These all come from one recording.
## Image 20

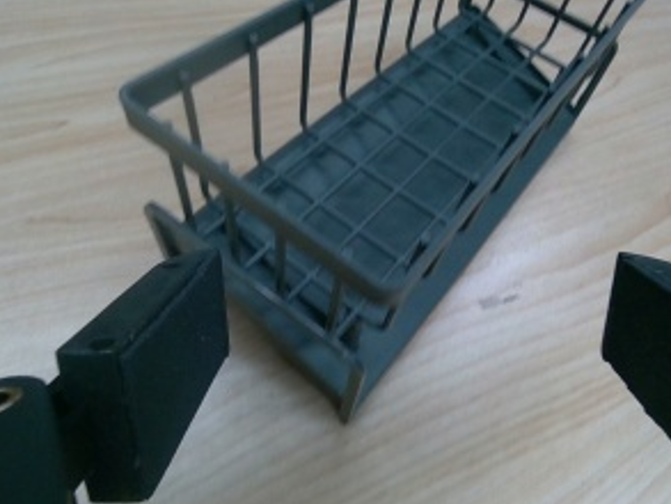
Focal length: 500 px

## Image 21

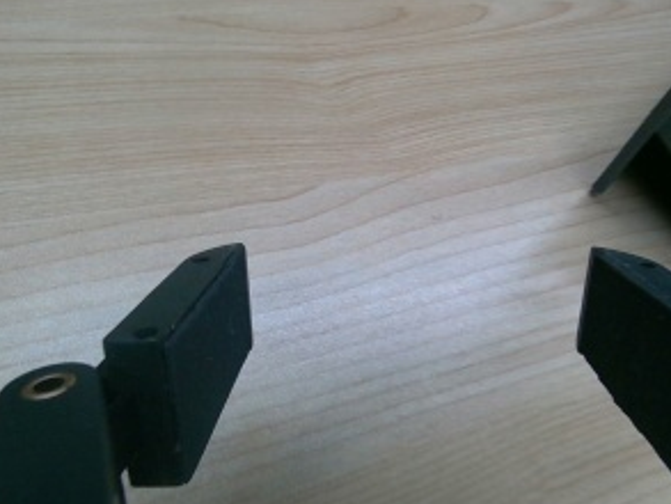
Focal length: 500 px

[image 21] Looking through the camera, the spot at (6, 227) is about 15.1 cm away.
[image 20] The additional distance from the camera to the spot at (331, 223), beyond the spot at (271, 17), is 3.7 cm.
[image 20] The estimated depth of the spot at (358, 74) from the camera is 31.0 cm.
